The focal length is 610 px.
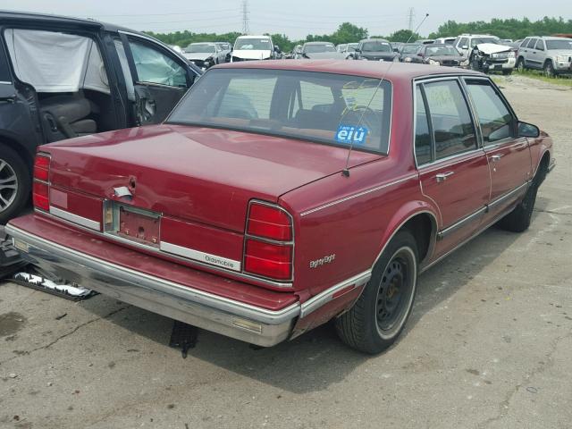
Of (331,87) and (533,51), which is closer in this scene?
(331,87)

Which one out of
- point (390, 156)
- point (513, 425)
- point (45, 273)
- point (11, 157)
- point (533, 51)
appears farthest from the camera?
point (533, 51)

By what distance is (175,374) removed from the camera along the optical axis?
320 centimetres

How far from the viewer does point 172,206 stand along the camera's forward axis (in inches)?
114

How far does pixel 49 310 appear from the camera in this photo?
3893 mm

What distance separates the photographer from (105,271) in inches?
120

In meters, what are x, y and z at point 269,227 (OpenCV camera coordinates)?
(-0.07, 0.06, 2.69)

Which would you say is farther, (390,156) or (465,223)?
(465,223)

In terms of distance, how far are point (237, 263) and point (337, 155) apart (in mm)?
947

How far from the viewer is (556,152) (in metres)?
10.6

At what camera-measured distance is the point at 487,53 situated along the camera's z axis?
2711 centimetres

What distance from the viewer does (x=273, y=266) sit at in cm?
270

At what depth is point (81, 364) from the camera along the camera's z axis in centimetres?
327

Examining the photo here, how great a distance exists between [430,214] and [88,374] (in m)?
2.14

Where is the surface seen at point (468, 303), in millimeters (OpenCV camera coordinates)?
(1293, 629, 4324)

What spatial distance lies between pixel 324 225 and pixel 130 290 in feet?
3.31

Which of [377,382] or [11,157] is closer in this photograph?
[377,382]

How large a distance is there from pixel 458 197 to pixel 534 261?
166 centimetres

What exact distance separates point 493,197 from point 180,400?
300 cm

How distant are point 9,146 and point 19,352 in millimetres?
2554

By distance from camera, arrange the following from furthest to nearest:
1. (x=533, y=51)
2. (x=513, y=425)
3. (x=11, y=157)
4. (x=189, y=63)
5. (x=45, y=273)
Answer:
(x=533, y=51)
(x=189, y=63)
(x=11, y=157)
(x=45, y=273)
(x=513, y=425)

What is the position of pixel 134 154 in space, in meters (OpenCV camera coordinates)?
(-0.79, -0.32, 3.20)

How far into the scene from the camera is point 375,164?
10.8 ft
